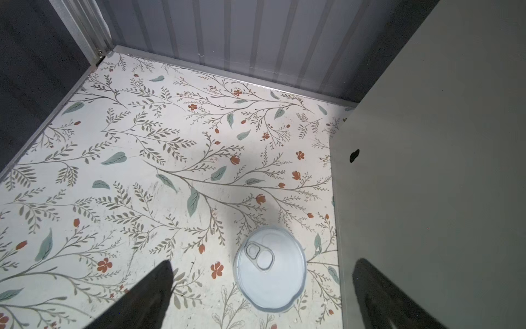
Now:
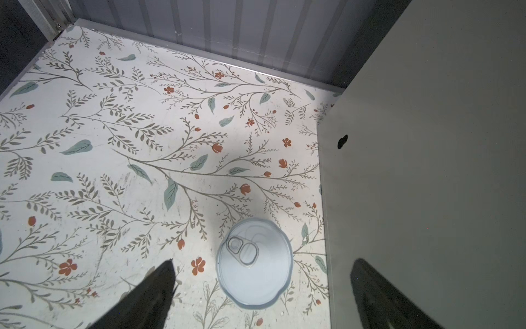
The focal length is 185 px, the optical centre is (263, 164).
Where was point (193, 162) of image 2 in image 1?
[213, 173]
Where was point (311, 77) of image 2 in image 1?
[323, 93]
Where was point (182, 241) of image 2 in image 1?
[202, 246]
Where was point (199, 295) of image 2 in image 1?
[218, 298]
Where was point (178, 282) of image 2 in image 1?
[199, 284]
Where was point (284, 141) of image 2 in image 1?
[298, 153]
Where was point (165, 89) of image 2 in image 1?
[189, 106]
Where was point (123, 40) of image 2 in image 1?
[154, 63]
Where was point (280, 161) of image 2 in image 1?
[294, 173]
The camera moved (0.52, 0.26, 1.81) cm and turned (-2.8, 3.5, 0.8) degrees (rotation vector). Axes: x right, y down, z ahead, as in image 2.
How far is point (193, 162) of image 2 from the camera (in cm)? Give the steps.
Same point in image 1: (213, 173)
Lens distortion: small
Without the rotation = (213, 173) rotated by (2.8, -3.5, -0.8) degrees = (201, 165)
Parallax in x = 201 - 193 = 8 px, too small to triangulate
Estimated depth: about 26.5 cm
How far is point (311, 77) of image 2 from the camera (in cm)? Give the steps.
Same point in image 1: (323, 93)
Lens distortion: small, but non-square pixels can throw off triangulation
Estimated depth: about 43.6 cm
